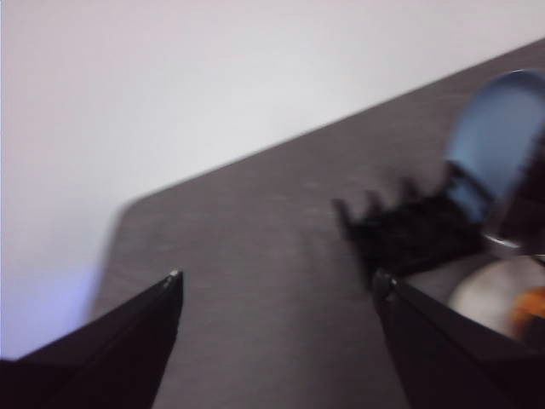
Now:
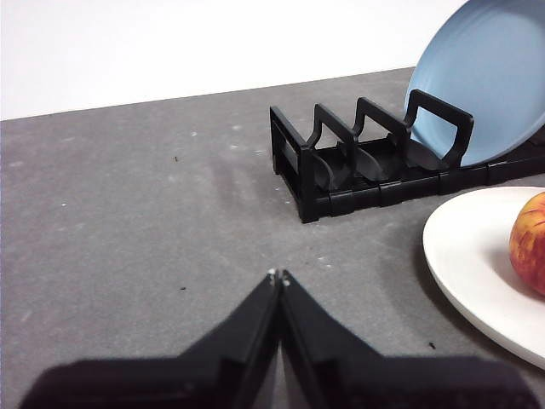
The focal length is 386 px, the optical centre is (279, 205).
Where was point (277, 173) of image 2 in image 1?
[345, 239]
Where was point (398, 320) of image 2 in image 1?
hidden
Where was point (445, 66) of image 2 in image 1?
[476, 133]
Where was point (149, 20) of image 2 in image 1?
[228, 99]
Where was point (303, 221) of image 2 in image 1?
[366, 292]
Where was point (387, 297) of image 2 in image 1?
hidden
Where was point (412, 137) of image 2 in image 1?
[453, 195]
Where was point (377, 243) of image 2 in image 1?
hidden
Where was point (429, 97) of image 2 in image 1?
[459, 174]
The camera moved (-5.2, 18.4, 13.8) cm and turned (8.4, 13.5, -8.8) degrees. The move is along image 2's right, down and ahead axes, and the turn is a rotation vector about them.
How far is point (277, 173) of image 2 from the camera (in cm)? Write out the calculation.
Same point in image 1: (345, 239)
Lens distortion: small
With the camera's turn undone = (345, 239) rotated by (-8.4, -13.5, 8.8) degrees = (244, 299)
Disparity in y = 299 - 173 = 126 px
Pixels from centre = 299 - 205 = 94 px
Depth = (focal length * move down - pixels from centre * move ahead) / disparity = (386 * 18.4 - 94 * 13.8) / 126 = (7102.4 - 1297.2) / 126 = 5805.2 / 126 = 46.1 cm
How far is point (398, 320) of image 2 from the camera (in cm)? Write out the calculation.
Same point in image 1: hidden, so can't triangulate
Estimated depth: about 26.6 cm
